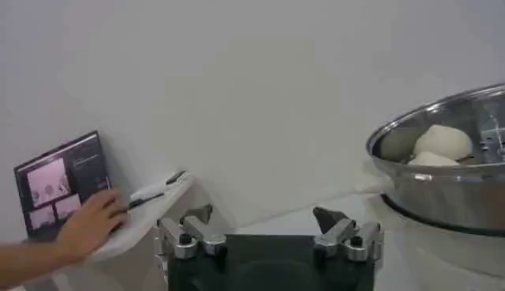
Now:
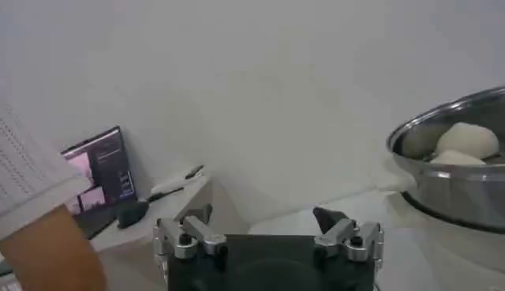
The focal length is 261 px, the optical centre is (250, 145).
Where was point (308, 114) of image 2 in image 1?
[290, 117]
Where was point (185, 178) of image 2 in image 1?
[166, 183]
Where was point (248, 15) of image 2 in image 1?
[229, 18]
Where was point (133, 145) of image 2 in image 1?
[112, 150]
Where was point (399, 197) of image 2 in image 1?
[379, 199]
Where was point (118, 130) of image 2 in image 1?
[96, 134]
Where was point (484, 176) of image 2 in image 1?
[459, 177]
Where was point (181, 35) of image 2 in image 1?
[162, 38]
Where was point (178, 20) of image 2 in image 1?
[158, 22]
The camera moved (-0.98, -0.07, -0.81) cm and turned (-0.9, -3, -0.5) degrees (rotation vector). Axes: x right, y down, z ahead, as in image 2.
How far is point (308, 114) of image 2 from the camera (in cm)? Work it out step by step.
In image 1: (290, 117)
Lens distortion: small
Without the rotation = (290, 117) rotated by (0.9, 3, 0.5) degrees = (304, 113)
Parallax in x = 304 − 308 = -4 px, too small to triangulate
Estimated depth ≈ 71.6 cm
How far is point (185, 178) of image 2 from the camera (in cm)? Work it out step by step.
In image 1: (166, 183)
Lens distortion: small
Without the rotation = (166, 183) rotated by (0.9, 3, 0.5) degrees = (181, 178)
Parallax in x = 181 − 185 = -4 px, too small to triangulate
Estimated depth ≈ 77.2 cm
